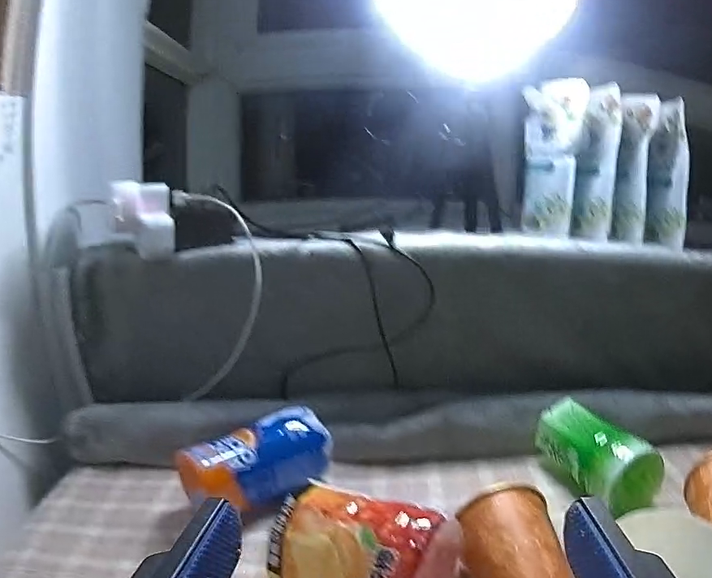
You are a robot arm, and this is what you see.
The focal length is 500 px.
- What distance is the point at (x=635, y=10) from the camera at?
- 1.10m
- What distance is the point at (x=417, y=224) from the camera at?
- 1.27m
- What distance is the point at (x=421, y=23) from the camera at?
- 0.52m
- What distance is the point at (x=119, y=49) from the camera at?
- 0.64m
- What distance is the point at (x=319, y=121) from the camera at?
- 1.23m
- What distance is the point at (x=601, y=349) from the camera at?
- 0.48m
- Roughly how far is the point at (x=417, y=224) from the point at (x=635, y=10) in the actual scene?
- 0.91m
